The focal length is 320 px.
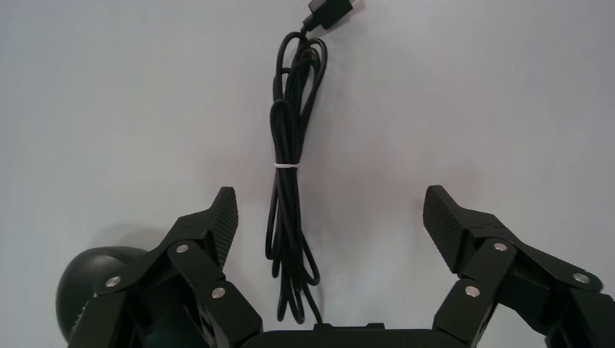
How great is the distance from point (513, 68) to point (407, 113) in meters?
0.20

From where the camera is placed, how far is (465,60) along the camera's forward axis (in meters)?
0.57

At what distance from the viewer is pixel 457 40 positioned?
570 millimetres

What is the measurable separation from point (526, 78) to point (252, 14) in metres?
0.52

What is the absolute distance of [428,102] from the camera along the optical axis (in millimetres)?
586

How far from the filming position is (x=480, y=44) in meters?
0.57

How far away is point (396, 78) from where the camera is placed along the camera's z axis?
0.59 meters

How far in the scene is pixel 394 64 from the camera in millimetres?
588

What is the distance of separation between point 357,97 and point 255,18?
252 millimetres

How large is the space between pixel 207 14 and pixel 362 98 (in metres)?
0.35

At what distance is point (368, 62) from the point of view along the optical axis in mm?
594

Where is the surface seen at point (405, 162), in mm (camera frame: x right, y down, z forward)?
(183, -29, 601)

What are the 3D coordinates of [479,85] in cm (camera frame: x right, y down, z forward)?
(31.2, -16.9, 57.2)

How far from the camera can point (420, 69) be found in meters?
0.58

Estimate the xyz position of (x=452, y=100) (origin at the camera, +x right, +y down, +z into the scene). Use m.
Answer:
(0.266, -0.143, 0.580)

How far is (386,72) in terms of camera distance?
591 mm

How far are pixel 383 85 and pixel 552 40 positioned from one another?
11.76 inches

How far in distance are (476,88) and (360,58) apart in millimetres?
218
